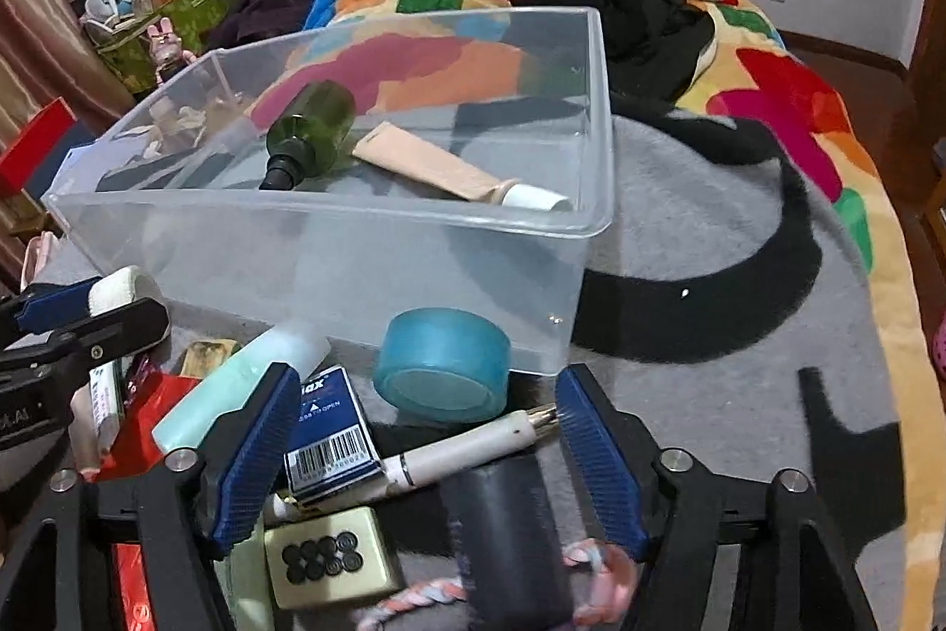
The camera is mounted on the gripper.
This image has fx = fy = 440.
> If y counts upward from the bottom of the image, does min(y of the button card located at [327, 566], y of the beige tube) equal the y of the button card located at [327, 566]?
yes
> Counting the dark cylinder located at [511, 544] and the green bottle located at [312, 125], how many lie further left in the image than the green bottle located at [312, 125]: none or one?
none
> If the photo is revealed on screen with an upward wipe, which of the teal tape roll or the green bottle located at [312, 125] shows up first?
the teal tape roll
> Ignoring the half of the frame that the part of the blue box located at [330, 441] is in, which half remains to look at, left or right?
right
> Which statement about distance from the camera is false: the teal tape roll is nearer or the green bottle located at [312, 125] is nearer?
the green bottle is nearer
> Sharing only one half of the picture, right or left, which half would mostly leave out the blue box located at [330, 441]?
right
